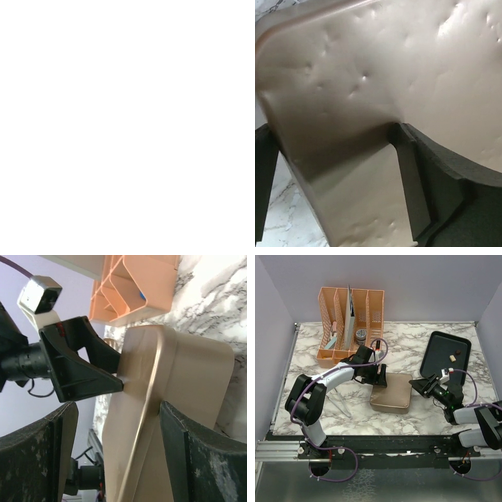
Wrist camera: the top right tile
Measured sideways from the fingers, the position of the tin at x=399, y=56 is 3 cm to the right.
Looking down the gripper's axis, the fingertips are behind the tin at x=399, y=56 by 2 cm.
